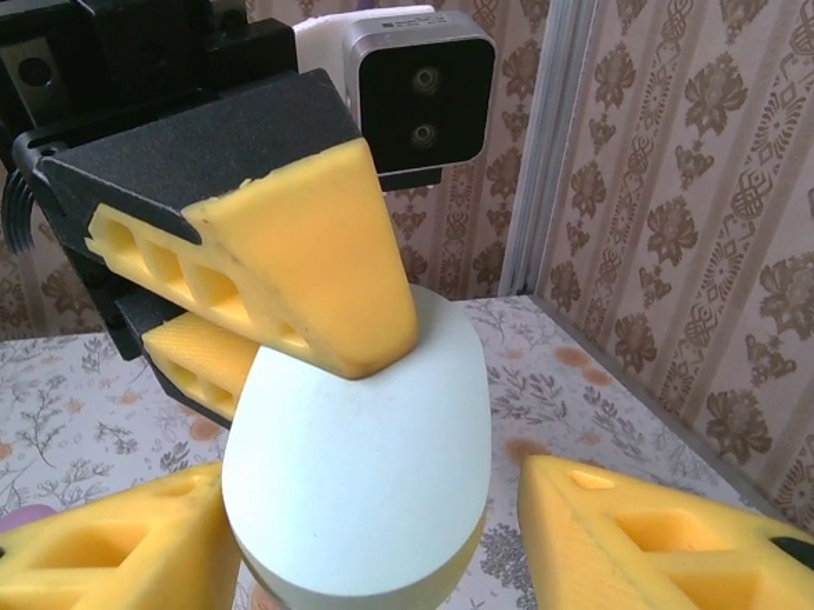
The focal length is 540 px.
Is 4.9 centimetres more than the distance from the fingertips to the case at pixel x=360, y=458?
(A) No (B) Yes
B
